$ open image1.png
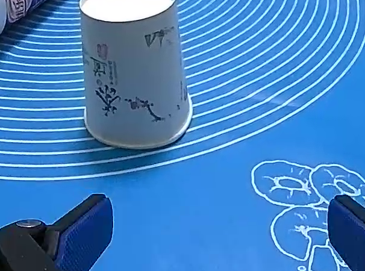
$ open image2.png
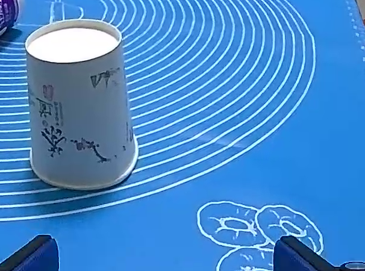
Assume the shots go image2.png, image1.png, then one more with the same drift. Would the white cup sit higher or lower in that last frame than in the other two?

Higher

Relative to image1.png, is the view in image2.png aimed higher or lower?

Higher

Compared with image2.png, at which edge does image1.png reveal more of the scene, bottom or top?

Bottom

